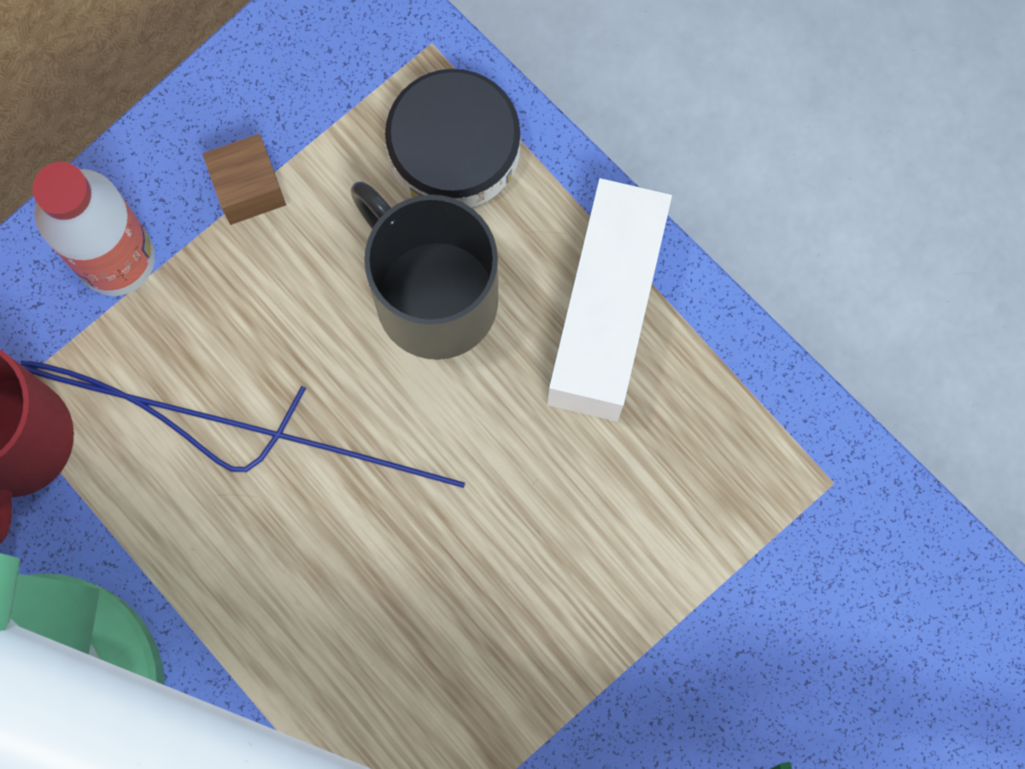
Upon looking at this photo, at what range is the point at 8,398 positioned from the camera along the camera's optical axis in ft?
3.85

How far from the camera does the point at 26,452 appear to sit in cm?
108.6

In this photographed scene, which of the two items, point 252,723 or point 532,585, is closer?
point 252,723

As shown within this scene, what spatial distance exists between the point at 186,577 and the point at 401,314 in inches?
8.72

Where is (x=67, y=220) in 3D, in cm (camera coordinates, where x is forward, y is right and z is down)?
(105.9, -25.1, -9.3)

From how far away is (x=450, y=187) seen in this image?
45.98 inches

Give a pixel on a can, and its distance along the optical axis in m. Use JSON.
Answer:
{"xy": [453, 137], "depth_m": 1.174}

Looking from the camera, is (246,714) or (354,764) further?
(246,714)

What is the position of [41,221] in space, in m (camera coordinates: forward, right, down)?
(1.077, -0.270, -0.093)

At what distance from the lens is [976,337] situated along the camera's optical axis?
1842 mm

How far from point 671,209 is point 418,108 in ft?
2.36

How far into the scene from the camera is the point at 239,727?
2.766 feet

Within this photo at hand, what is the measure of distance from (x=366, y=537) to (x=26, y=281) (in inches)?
10.69

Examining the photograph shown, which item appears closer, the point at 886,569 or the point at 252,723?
the point at 252,723

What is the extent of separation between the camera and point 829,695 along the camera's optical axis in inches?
45.13

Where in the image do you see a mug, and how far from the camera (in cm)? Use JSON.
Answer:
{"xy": [430, 272], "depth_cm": 119.0}

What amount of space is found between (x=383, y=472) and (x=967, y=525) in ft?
1.19

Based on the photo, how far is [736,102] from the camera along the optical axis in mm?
1885

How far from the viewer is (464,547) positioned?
3.810 ft
